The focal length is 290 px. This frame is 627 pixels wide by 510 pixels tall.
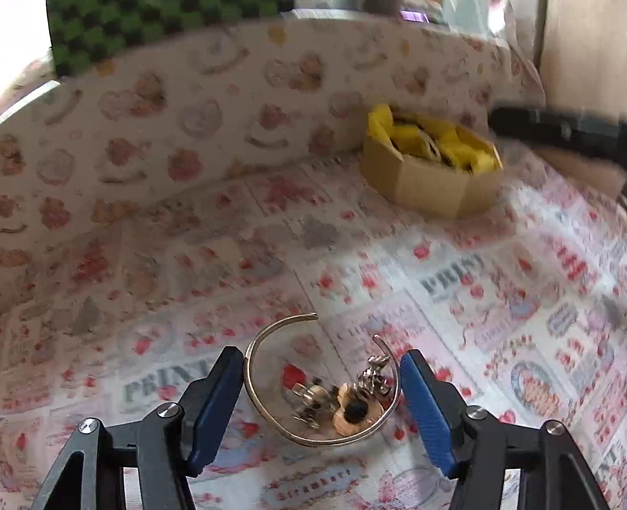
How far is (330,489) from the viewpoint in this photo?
8.7 cm

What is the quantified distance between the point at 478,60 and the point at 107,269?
44.4 centimetres

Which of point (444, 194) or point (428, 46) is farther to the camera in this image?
point (428, 46)

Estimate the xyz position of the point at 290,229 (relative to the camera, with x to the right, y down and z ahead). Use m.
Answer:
(-0.015, -0.017, 0.196)

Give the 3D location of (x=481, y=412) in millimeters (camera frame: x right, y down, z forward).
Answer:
(49, 45, 66)

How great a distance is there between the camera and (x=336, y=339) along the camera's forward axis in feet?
0.450

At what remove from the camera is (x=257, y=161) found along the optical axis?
256 mm

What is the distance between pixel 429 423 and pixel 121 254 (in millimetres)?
224

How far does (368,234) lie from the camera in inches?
7.53

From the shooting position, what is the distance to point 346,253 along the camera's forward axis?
0.590ft

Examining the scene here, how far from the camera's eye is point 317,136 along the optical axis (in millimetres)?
265

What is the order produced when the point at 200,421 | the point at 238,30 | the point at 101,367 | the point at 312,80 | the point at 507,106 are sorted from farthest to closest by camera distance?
the point at 312,80 > the point at 238,30 > the point at 101,367 > the point at 507,106 > the point at 200,421

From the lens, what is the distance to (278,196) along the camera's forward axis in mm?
225

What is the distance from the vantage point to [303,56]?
7.94 inches

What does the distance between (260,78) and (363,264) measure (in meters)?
0.168

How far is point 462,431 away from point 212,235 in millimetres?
183

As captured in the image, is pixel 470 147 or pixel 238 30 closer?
pixel 238 30

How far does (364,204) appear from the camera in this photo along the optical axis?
215mm

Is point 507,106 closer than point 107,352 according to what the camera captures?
Yes

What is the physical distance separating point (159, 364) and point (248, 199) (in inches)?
5.60

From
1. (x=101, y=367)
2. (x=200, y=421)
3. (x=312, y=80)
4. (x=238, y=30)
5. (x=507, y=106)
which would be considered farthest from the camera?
(x=312, y=80)

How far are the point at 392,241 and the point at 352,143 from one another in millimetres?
147

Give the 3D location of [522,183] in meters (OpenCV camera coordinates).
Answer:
(0.216, -0.078, 0.241)
